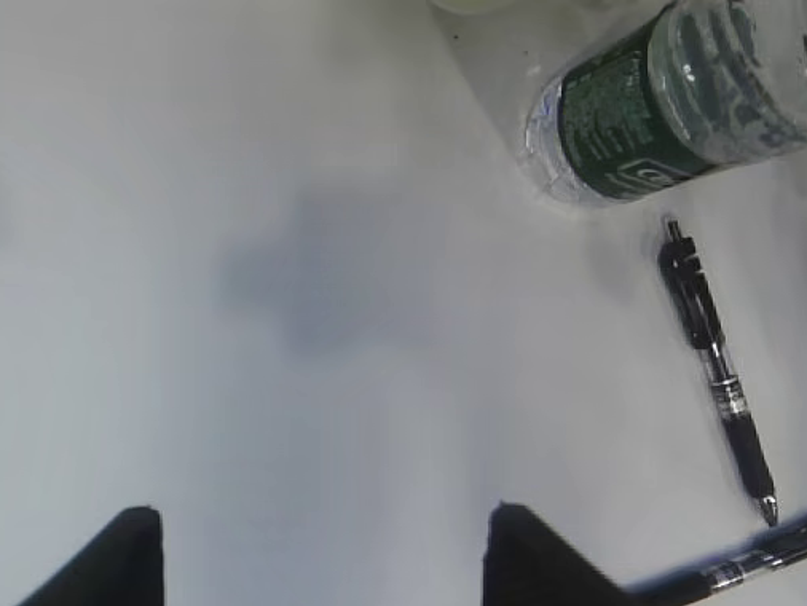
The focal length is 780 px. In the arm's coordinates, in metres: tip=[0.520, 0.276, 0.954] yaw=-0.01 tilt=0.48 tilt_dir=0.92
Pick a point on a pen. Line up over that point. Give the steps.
Pen: at (678, 262)
Spot straight below the gripper: (177, 445)
Gap right in the picture ≈ 0.215 m
Gap up in the picture ≈ 0.077 m
Picture right, in the arm's axes = (cos(yaw), sin(yaw)) = (cos(-0.01), sin(-0.01)) = (1.000, -0.010)
Picture up, in the arm's axes = (-sin(yaw), cos(yaw)) = (0.010, 1.000)
Move = gap right × picture right + gap up × picture up = 0.215 × (1.000, -0.010) + 0.077 × (0.010, 1.000) = (0.216, 0.075) m
New position = tip + move = (0.520, 0.276) + (0.216, 0.075) = (0.736, 0.351) m
Distance to move = √(0.216² + 0.075²) = 0.229 m
Already lined up (within 0.02 m)? 0.229 ≥ 0.02, so no
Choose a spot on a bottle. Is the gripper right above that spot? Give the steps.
Bottle: at (710, 88)
Spot straight below the gripper: (177, 445)
Gap right in the picture ≈ 0.145 m
Gap up in the picture ≈ 0.114 m
Picture right, in the arm's axes = (cos(yaw), sin(yaw)) = (cos(-0.01), sin(-0.01)) = (1.000, -0.010)
Picture up, in the arm's axes = (-sin(yaw), cos(yaw)) = (0.010, 1.000)
Move = gap right × picture right + gap up × picture up = 0.145 × (1.000, -0.010) + 0.114 × (0.010, 1.000) = (0.146, 0.113) m
New position = tip + move = (0.520, 0.276) + (0.146, 0.113) = (0.666, 0.389) m
Distance to move = √(0.146² + 0.113²) = 0.185 m
Lined up (within 0.02 m)? 0.185 ≥ 0.02, so no
